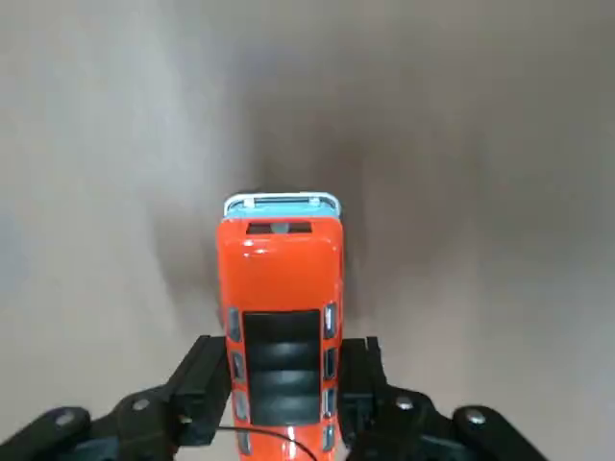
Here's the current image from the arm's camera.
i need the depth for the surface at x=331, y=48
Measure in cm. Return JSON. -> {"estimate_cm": 15.3}
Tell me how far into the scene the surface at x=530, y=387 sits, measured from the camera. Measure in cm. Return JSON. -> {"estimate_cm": 21.6}
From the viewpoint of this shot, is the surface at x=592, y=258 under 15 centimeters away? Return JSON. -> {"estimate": false}
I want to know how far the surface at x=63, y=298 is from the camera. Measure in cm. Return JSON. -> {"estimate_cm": 17.4}
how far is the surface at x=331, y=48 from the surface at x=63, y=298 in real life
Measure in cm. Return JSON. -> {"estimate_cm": 16.6}
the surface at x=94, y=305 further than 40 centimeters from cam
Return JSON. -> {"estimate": false}
